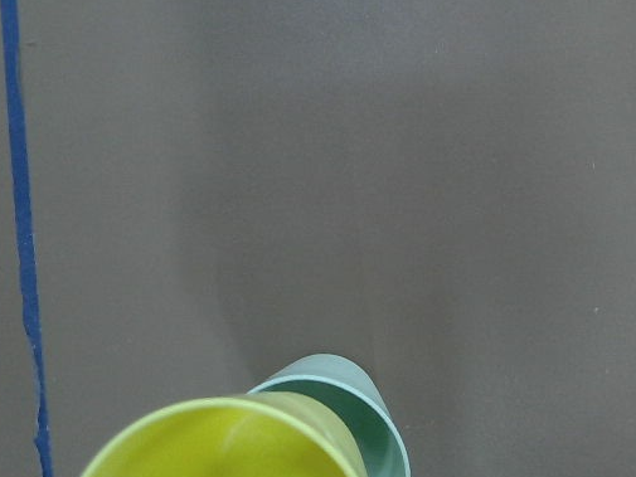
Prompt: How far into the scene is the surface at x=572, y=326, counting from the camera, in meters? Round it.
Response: 0.30 m

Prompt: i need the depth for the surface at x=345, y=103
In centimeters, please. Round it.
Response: 31 cm

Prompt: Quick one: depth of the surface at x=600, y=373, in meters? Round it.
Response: 0.30 m

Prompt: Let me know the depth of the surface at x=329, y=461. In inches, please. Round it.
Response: 8 in

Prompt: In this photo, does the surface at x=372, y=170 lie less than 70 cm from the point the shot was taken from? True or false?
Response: true

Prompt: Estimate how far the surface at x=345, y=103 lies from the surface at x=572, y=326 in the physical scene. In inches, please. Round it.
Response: 7 in

